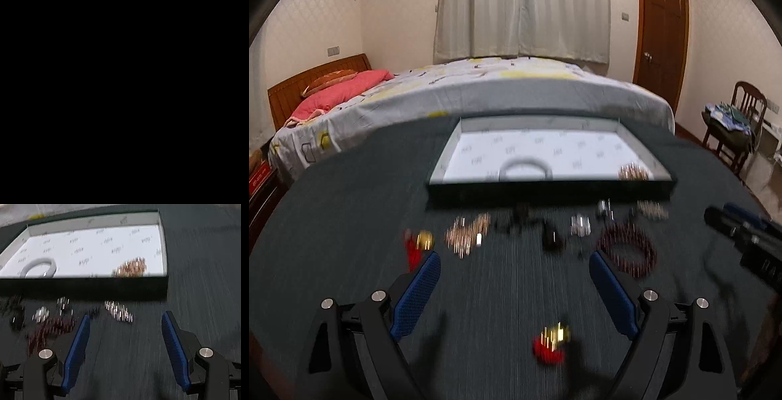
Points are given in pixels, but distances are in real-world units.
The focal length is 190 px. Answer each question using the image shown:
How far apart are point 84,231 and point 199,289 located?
0.282 m

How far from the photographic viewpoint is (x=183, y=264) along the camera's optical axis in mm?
265

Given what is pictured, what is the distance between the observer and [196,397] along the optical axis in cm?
14.0

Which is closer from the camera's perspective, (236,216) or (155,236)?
(155,236)

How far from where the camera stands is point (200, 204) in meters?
0.473

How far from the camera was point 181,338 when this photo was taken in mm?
89

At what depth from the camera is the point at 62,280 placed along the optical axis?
22.7 centimetres

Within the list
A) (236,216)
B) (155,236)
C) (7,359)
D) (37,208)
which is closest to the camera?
(7,359)

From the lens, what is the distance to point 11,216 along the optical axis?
62.6 centimetres

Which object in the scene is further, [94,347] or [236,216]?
[236,216]

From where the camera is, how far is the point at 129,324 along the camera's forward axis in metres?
0.208

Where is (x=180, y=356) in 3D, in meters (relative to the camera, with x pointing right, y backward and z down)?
(0.027, -0.079, 0.025)

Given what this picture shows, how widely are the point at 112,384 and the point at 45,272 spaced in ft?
0.719

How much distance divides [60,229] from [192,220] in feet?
1.018

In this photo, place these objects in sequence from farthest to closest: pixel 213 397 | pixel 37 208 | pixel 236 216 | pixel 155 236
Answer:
pixel 37 208
pixel 236 216
pixel 155 236
pixel 213 397

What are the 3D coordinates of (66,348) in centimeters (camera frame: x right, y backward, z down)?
(-2.6, -8.6, 2.3)

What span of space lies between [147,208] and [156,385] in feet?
1.571

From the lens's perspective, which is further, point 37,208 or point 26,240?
point 37,208

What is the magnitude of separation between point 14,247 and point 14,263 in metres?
0.057

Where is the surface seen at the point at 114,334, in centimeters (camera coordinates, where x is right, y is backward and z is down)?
(-0.6, -20.2, 3.6)

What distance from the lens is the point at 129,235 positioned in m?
0.344

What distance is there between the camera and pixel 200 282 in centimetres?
23.3

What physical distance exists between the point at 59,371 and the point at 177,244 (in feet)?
0.969
